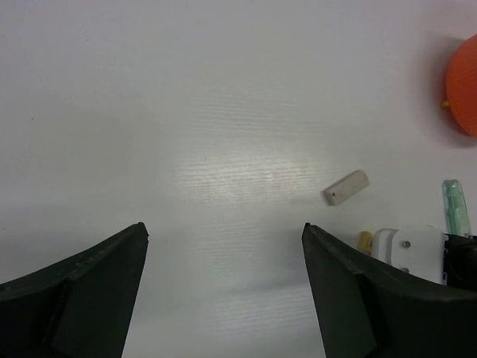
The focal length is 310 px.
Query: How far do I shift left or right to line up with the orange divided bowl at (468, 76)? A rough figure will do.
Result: 0.29m right
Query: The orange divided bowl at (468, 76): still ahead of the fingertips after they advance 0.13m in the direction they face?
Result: Yes
